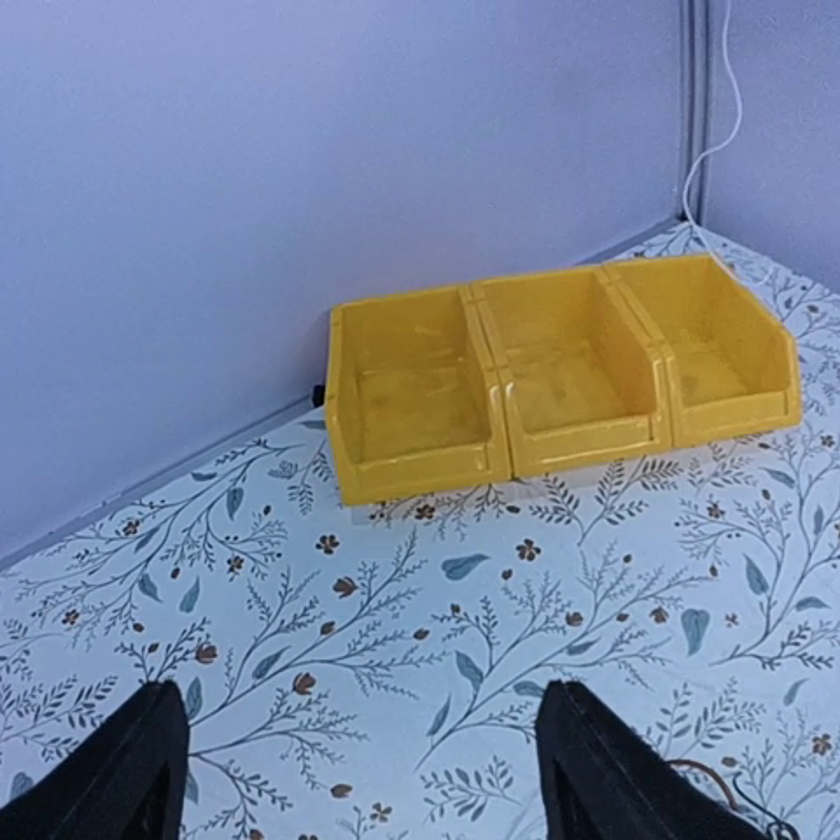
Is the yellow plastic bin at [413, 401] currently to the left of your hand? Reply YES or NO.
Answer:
NO.
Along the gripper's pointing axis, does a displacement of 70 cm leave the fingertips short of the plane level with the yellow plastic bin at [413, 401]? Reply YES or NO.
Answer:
NO.
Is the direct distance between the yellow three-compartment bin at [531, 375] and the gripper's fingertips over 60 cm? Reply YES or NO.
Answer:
NO.
